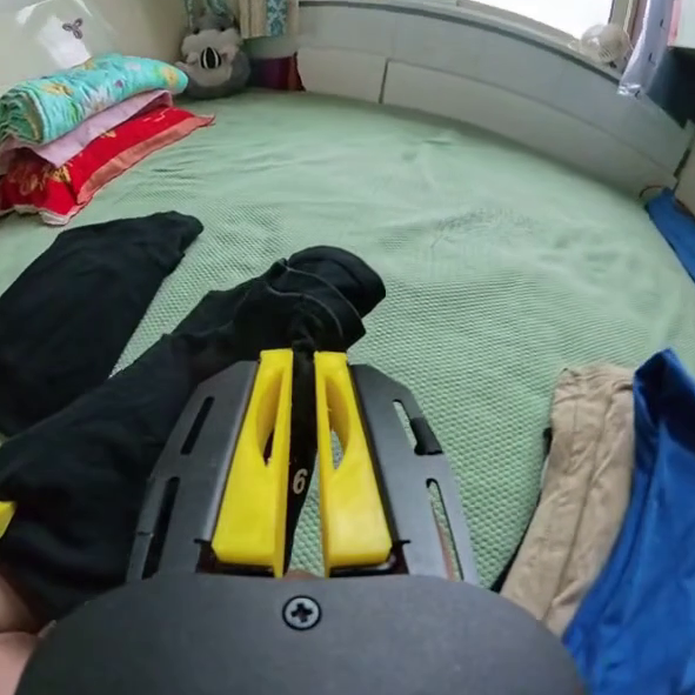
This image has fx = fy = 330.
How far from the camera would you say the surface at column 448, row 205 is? 26.2 in
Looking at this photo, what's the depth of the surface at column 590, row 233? 27.9 in
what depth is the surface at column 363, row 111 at 44.2 in
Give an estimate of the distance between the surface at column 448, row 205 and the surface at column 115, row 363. 26.9 in
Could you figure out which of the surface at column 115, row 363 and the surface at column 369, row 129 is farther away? the surface at column 369, row 129
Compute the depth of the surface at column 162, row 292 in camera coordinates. 16.5 in
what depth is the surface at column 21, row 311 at 13.0 in
